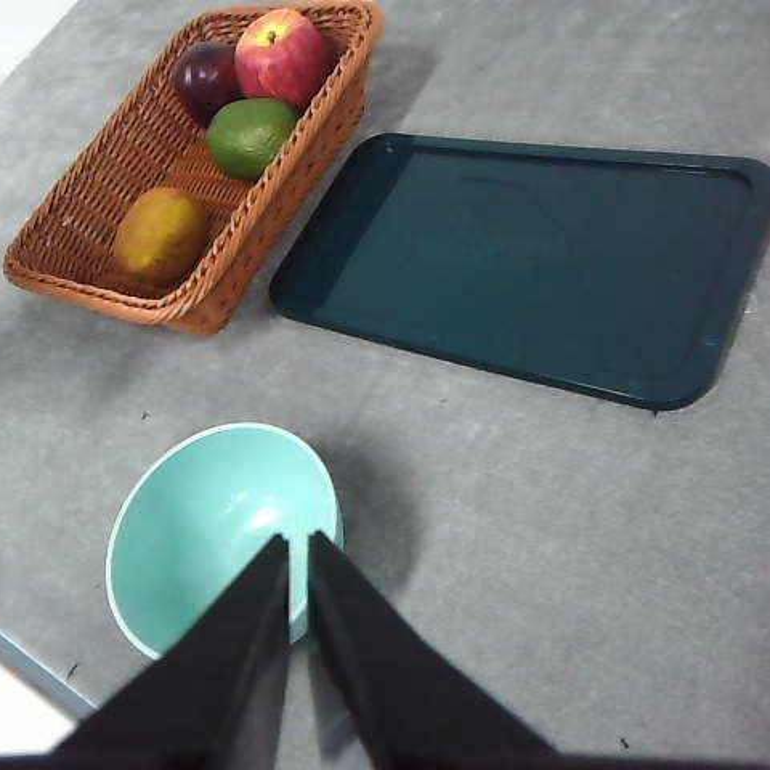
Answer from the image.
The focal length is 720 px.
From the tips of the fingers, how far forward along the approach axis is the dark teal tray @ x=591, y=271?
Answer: 29.2 centimetres.
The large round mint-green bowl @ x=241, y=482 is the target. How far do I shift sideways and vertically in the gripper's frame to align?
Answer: Left by 3.0 centimetres and down by 12.1 centimetres.
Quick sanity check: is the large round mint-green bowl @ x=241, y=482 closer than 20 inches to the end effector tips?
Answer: Yes.
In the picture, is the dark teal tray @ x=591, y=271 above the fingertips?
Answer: Yes.
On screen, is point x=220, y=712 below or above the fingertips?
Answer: Below.
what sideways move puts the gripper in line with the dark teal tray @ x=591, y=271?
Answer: Right by 16.3 centimetres.
